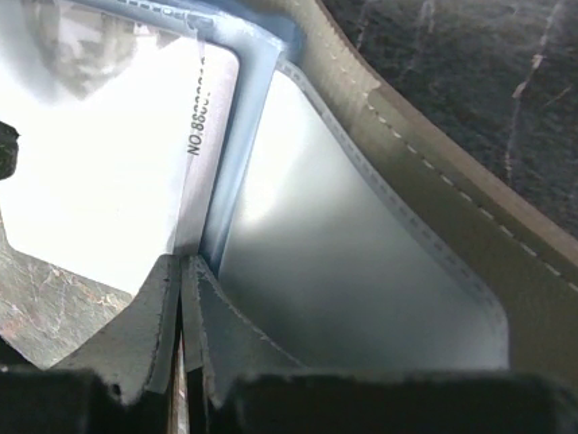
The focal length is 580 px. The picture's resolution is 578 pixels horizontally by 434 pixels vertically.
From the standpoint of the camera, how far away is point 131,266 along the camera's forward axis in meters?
0.154

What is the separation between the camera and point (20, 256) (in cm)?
20.5

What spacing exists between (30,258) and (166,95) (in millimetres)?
123

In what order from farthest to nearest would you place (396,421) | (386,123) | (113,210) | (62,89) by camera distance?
(113,210), (62,89), (386,123), (396,421)

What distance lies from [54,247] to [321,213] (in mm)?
92

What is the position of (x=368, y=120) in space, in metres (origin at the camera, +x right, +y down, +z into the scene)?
(0.012, -0.015, 0.095)

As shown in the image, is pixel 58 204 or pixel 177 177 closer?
pixel 177 177

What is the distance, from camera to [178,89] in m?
0.108

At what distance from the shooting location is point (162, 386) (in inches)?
2.74

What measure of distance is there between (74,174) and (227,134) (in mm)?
46

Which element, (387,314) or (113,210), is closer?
(387,314)

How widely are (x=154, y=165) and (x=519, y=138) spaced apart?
7.0 cm

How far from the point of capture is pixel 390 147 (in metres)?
0.092

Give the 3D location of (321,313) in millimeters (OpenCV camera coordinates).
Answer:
(6, 18, 113)

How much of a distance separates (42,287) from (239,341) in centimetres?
15.0

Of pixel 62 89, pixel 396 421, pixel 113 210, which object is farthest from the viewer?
pixel 113 210

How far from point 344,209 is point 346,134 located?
0.013m

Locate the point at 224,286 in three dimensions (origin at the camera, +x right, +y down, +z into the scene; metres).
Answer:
(-0.015, 0.016, 0.133)

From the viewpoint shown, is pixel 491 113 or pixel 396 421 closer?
pixel 396 421

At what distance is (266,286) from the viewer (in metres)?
0.121

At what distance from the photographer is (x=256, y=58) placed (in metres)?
0.101

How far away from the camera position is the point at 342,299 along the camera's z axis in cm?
10.9

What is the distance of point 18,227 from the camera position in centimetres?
15.8
